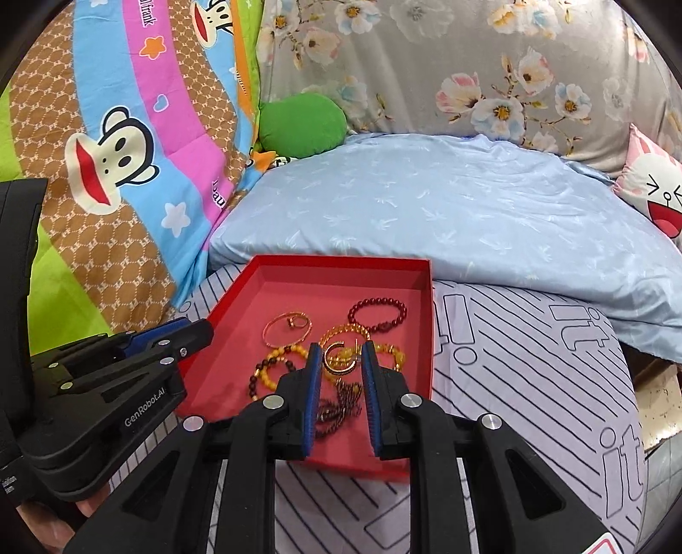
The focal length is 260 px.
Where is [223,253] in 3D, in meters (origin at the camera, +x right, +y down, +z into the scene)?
(-0.219, -0.062, 0.454)

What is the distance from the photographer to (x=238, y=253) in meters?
0.442

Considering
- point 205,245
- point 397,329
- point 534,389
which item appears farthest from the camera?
point 205,245

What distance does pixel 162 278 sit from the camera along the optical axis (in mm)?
360

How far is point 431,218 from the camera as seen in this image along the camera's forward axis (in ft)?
1.357

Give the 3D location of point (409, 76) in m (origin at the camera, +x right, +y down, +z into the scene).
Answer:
(0.248, -0.777, 0.721)

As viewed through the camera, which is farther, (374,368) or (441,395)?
(441,395)

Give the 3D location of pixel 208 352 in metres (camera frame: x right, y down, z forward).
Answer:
(-0.156, 0.076, 0.275)

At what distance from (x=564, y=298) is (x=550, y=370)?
0.142m

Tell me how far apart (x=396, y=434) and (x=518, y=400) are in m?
0.218

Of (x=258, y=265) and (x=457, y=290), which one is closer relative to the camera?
(x=457, y=290)

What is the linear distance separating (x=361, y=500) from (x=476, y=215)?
0.446 metres

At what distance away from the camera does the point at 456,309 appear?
30.3 cm

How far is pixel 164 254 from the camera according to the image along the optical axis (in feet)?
1.188

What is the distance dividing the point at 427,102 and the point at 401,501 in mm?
1113

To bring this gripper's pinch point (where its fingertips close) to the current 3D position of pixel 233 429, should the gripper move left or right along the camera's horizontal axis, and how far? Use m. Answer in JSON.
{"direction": "left", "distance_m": 0.031}

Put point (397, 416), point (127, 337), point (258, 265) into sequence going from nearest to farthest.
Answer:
point (397, 416) < point (127, 337) < point (258, 265)

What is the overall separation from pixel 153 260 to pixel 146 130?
0.268 meters

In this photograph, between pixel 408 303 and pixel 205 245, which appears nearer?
pixel 408 303

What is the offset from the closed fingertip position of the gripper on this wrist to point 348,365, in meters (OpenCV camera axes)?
(0.006, 0.044, 0.134)

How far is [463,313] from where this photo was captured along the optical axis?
0.972 ft

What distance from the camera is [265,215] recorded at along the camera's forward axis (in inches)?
19.32

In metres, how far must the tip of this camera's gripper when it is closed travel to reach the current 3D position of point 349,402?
0.116

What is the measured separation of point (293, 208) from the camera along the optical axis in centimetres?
49.4

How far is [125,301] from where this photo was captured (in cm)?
29.2

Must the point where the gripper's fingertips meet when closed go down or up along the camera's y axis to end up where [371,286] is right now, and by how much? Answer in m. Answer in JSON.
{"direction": "up", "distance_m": 0.038}

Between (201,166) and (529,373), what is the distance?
632mm
